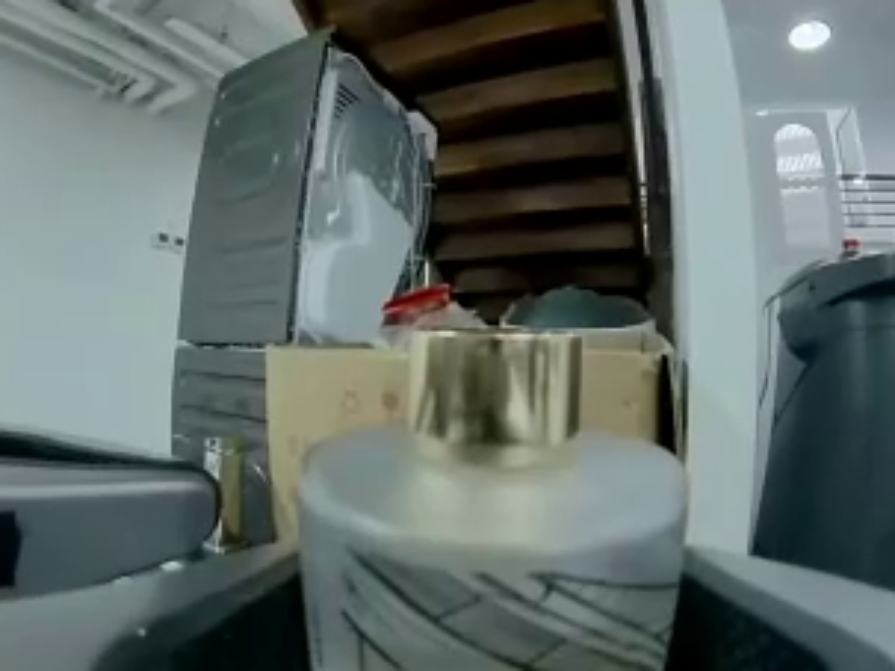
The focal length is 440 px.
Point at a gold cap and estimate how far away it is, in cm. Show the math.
Location: (497, 391)
Endpoints: (409, 393), (577, 393)
Span in pixels = 577 − 409 = 168 px
Physical span ≈ 2.7 cm
Distance = focal length × physical span / span in pixels = 440 × 2.7 / 168 = 7.1 cm
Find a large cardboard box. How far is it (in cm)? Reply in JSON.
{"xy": [320, 391], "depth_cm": 53.6}
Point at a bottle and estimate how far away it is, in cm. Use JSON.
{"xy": [491, 551], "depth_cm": 4.9}
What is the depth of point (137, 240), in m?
2.10
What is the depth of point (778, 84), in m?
4.67
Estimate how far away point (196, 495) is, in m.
0.11
